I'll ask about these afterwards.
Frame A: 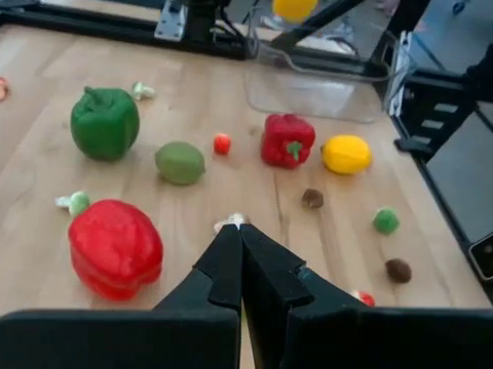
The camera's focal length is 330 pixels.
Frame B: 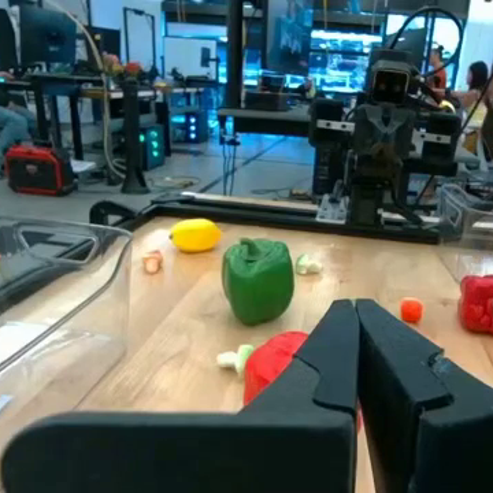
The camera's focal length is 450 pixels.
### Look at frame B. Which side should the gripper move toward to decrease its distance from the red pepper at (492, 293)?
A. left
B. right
B

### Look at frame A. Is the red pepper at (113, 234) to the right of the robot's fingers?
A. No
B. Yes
A

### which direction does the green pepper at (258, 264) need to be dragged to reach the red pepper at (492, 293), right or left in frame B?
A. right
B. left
A

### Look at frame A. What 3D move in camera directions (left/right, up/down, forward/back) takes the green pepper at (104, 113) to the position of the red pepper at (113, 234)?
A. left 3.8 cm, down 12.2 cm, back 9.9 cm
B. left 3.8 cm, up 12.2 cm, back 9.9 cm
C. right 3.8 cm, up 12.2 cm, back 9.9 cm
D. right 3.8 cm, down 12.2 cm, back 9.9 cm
D

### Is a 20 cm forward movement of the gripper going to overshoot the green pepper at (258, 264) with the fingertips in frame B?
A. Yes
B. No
B

